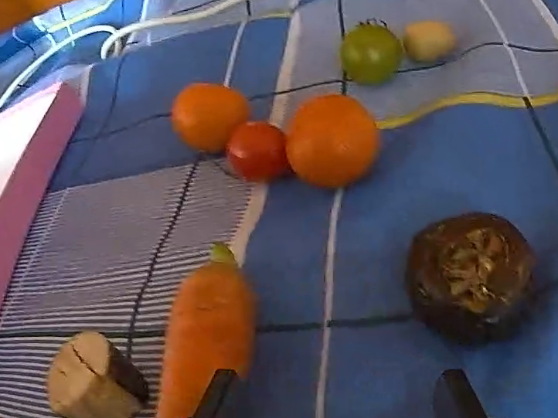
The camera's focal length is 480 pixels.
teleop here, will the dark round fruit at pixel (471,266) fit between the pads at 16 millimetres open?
No.

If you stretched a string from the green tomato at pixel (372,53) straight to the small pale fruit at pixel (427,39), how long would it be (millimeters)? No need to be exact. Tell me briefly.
Approximately 34 millimetres.

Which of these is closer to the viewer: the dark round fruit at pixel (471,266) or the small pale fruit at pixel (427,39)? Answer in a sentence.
That's the dark round fruit.

